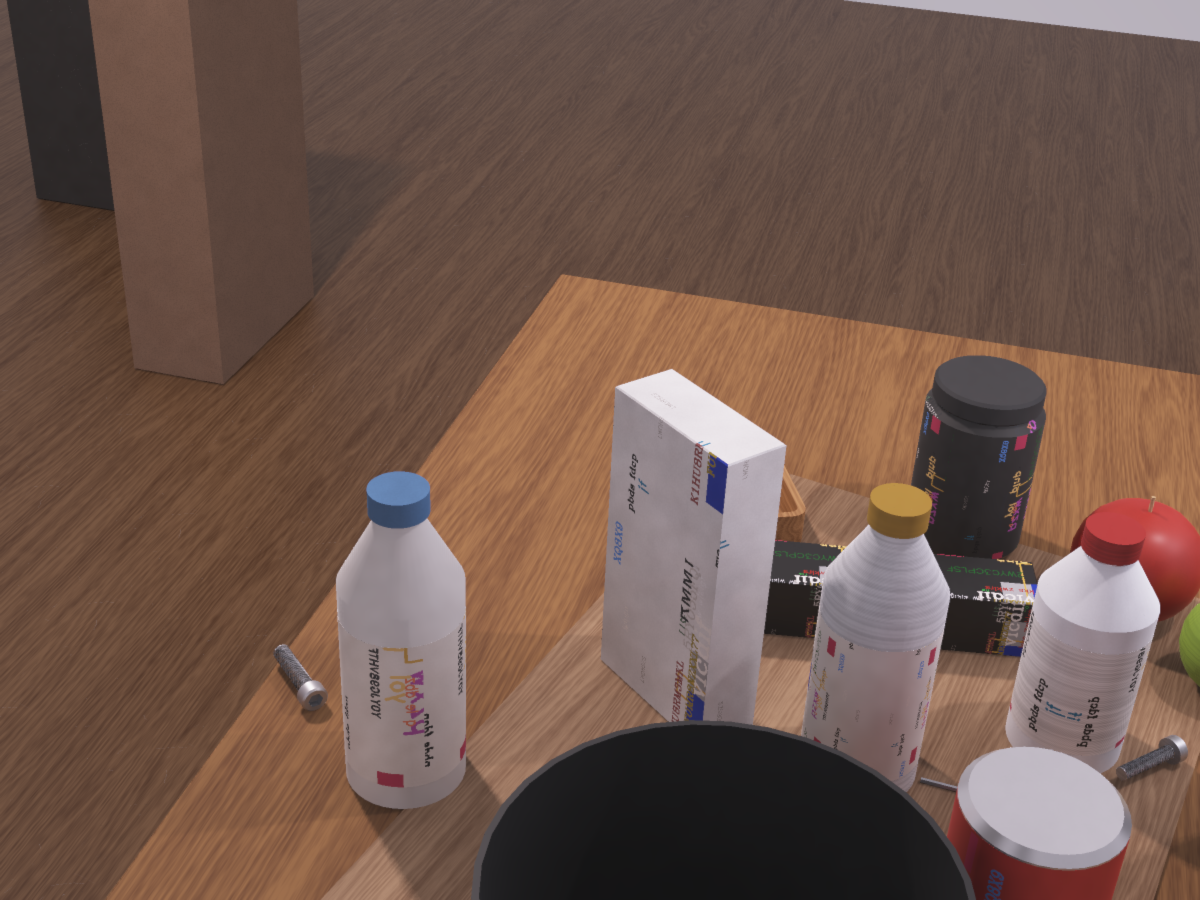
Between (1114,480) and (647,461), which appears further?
(1114,480)

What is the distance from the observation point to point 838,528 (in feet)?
3.46

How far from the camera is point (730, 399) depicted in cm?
120.4

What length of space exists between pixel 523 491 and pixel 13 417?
1.83m

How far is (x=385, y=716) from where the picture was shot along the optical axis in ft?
2.57

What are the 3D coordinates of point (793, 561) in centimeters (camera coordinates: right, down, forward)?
(11.6, 6.7, 95.1)

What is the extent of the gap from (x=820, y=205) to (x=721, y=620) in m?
2.89

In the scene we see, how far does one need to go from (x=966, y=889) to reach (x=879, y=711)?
0.17 m

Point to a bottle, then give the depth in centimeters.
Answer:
(1086, 646), 81.5 centimeters

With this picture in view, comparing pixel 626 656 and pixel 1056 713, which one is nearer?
pixel 1056 713

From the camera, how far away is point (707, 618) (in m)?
0.82

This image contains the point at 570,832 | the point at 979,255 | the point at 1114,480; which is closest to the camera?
the point at 570,832

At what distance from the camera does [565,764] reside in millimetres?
688

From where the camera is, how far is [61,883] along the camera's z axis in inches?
70.34

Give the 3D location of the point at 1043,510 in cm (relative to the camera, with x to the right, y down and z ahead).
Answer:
(30.5, 4.2, 108.9)

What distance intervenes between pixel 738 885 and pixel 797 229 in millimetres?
2833

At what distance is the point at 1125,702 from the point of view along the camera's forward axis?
0.84m

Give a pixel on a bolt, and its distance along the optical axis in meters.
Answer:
[1165,753], 0.862 meters

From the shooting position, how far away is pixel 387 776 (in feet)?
2.64
